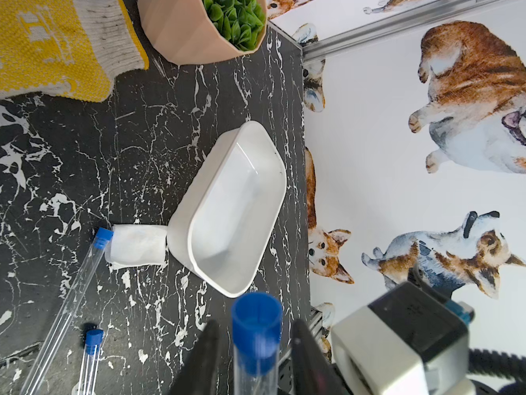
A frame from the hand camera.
**Question:** Which of left or right would make the claim 'the white wipe isn't on the gripper's ___' a lie, judging by the camera view?
**Answer:** left

**Question:** For a narrow frame that holds only half the photo, right or left, which half should go in so the white wipe is excluded?
**Answer:** right

